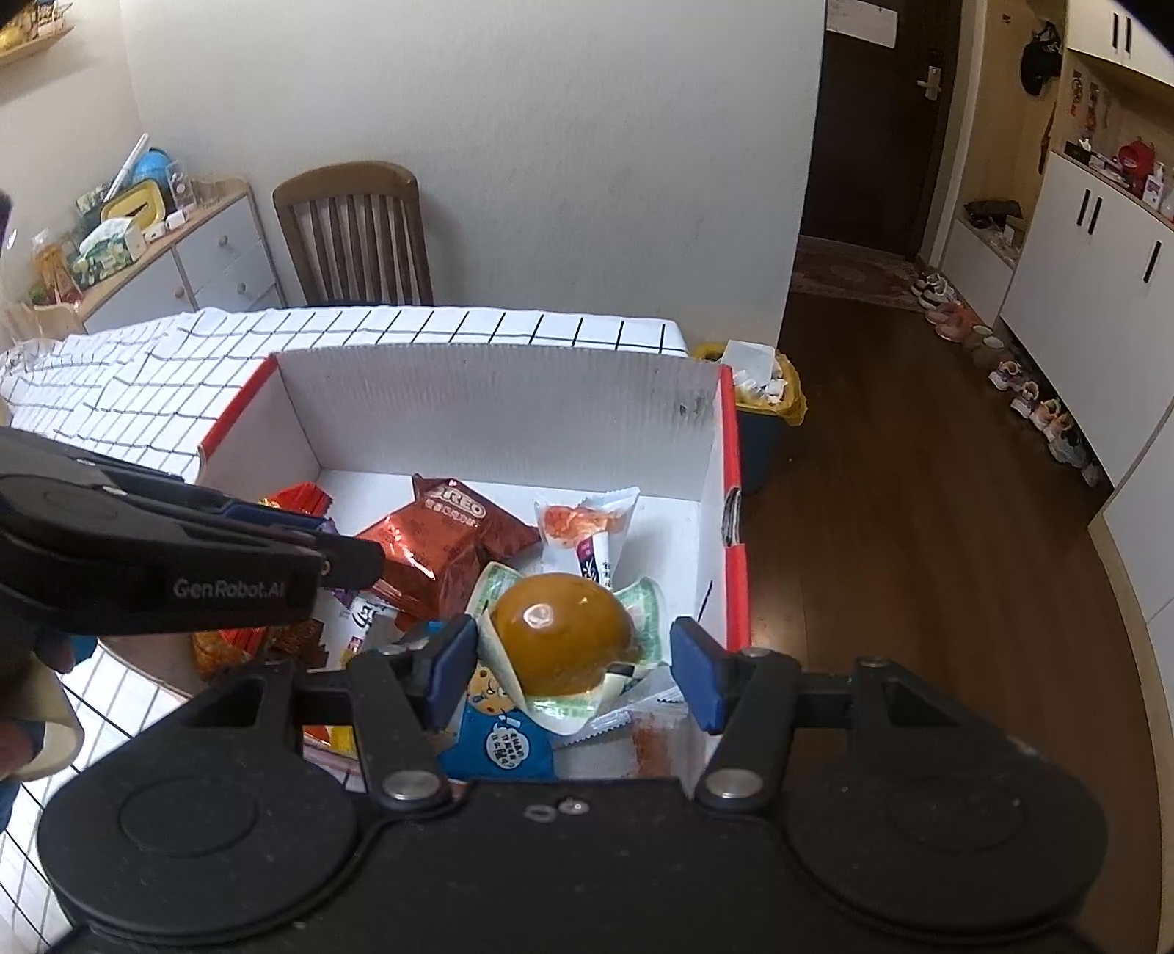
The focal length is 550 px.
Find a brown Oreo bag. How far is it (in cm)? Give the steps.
Location: (441, 540)
Endpoints: (379, 597), (487, 499)
Span in the image = sqrt((487 - 379)^2 + (597 - 499)^2) = 146 px
Real span ≈ 7.5 cm
Distance = focal length * real span / span in the image = 550 * 7.5 / 146 = 28.3 cm
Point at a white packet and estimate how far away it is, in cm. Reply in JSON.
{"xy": [591, 536], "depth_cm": 26.0}
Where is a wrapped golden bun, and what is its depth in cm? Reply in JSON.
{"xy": [562, 632], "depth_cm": 12.9}
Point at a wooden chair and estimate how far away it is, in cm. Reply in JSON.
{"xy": [356, 235], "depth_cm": 106.5}
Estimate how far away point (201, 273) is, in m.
0.902
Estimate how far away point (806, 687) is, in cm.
8.7
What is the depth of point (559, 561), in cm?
28.2
